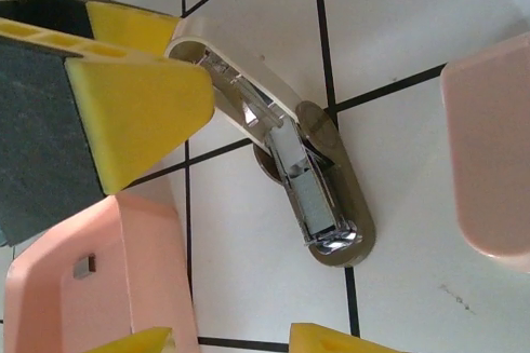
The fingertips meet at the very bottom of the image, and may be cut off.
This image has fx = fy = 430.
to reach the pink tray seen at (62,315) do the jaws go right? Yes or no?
No
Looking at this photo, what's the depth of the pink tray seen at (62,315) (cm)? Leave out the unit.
34.4
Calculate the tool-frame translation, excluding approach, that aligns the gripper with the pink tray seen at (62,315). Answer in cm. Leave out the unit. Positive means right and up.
-13.2, -17.2
